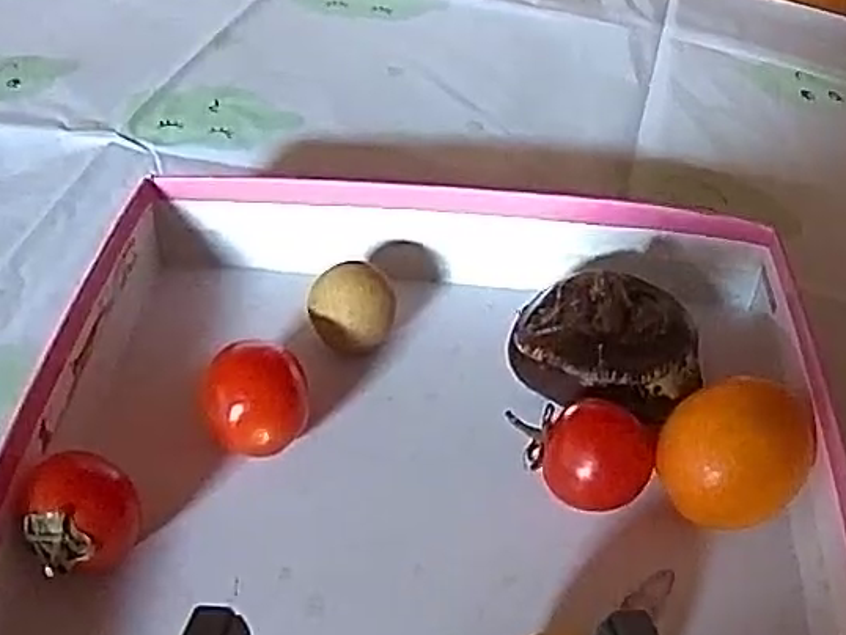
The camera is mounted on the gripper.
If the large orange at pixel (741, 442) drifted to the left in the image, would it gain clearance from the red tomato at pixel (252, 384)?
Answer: no
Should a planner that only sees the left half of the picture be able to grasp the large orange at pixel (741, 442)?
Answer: no
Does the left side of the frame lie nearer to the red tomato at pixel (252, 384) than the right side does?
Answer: yes
